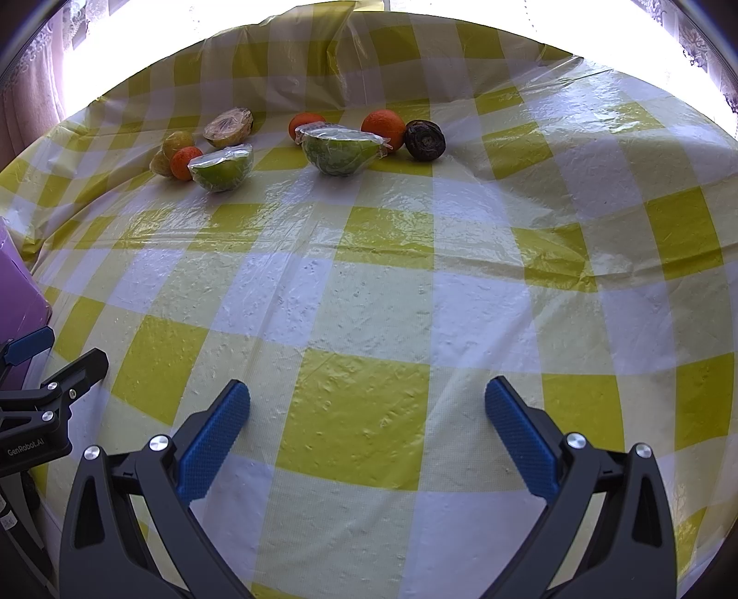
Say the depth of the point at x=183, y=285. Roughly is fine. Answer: Roughly 15 centimeters from the viewpoint.
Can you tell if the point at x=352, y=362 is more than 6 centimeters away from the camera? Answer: yes
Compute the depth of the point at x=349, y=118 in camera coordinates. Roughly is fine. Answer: Roughly 31 centimeters from the viewpoint.
